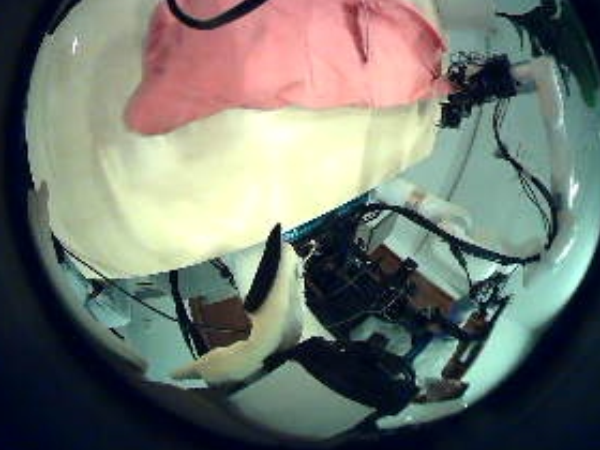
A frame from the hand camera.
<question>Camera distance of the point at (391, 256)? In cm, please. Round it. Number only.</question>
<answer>159</answer>
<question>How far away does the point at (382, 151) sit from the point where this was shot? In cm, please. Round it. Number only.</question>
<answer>33</answer>
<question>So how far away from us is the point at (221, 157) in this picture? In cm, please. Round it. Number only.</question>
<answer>17</answer>
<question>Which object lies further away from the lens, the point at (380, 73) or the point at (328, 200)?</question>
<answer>point at (328, 200)</answer>
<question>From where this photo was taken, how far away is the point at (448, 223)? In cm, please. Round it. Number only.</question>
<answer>34</answer>
